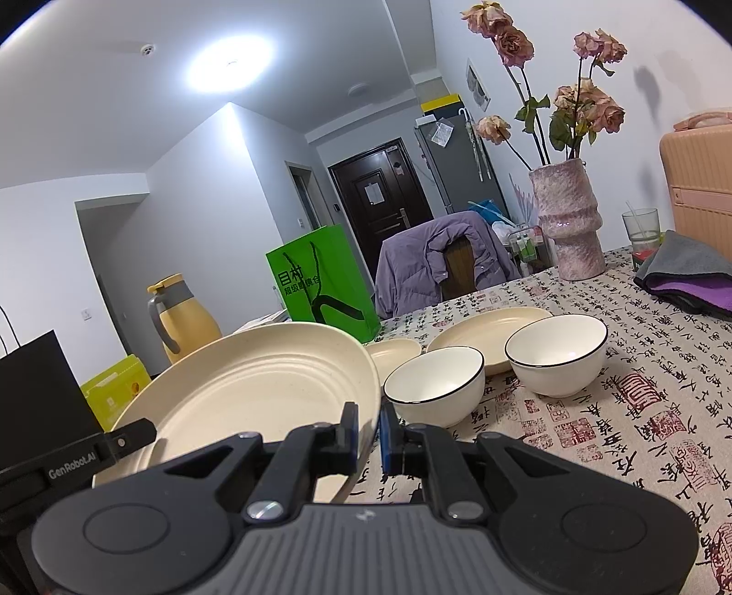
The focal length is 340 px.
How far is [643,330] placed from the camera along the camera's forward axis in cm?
34.1

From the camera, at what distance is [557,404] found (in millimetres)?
309

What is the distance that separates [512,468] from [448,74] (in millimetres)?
3684

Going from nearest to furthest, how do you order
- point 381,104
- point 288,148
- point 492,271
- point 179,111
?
point 492,271 → point 179,111 → point 288,148 → point 381,104

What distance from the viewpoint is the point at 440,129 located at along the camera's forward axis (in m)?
2.748

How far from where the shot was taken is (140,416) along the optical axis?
19.2 centimetres

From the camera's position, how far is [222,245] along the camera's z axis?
3.068m

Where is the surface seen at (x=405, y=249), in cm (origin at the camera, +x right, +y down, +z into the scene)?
(15.7, -33.5, 137.7)

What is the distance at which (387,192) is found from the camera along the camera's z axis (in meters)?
4.754

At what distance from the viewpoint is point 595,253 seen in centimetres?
57.0

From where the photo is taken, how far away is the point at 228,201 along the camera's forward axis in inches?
114.76

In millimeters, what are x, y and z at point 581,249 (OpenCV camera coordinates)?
(431, -163, 574)

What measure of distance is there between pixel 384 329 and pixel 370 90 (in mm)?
4116

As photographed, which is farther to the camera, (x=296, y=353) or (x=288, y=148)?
(x=288, y=148)

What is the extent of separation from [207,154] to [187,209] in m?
0.605

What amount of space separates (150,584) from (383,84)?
4.681 meters

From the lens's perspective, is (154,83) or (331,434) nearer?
(331,434)

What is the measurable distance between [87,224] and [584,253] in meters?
5.015

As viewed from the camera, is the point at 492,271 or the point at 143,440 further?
the point at 492,271

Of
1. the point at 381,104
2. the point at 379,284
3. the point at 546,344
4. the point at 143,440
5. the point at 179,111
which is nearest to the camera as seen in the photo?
the point at 143,440

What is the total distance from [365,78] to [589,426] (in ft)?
13.827

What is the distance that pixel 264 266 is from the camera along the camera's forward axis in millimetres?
3056

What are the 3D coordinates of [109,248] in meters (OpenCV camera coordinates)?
(-3.367, -1.071, 3.415)
